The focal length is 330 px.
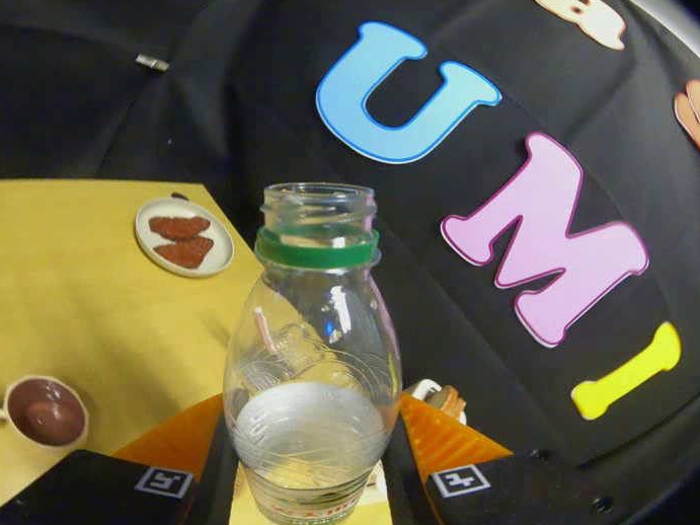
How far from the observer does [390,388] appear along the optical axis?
0.098 metres

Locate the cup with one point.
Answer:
(45,409)

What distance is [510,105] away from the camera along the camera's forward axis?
1.537ft

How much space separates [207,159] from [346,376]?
0.817 m

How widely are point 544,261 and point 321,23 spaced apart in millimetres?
713

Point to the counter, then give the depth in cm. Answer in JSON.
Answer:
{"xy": [43, 287], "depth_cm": 30.5}

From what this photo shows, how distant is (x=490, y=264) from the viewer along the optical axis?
1.742ft

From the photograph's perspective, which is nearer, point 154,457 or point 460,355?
point 154,457

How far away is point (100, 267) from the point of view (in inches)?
16.11

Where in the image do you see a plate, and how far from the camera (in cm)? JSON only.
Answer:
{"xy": [212, 225], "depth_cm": 65.6}

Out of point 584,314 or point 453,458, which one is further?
point 584,314

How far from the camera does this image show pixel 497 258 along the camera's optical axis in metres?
0.525

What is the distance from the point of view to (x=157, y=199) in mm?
585

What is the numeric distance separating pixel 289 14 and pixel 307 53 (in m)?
0.170

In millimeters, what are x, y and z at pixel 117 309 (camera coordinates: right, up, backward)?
(-326, -78, -380)

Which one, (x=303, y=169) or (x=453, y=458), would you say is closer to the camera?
(x=453, y=458)

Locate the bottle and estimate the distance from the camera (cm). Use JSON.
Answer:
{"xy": [312, 359], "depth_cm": 8.8}

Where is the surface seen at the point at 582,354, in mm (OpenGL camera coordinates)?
(444, -194, -487)

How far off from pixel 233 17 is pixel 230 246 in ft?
2.386

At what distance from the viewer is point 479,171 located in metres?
0.512

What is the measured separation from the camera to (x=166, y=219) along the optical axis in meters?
0.569
